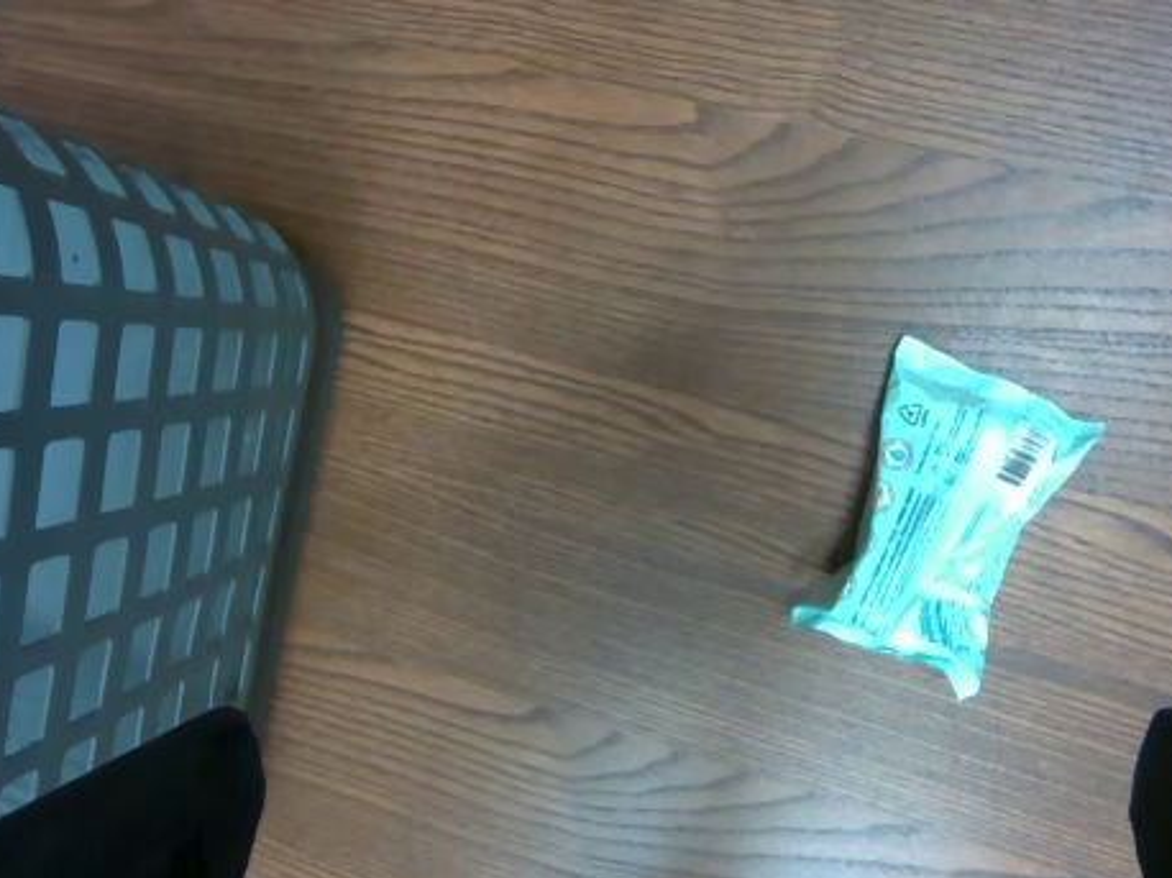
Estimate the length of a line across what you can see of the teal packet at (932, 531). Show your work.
True size ≈ 12.2 cm
Edge pixels: (877, 651), (1004, 379)
Apparent size = √((1004 − 877)² + (651 − 379)²) = 300 px
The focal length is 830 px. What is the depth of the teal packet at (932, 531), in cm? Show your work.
Depth = focal length × true size / apparent size = 830 × 12.2 / 300 = 33.8 cm
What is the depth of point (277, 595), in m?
0.42
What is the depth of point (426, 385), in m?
0.39
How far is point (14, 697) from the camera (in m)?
0.24
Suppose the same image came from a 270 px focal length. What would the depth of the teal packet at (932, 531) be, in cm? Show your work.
Depth = focal length × true size / apparent size = 270 × 12.2 / 300 = 11.0 cm
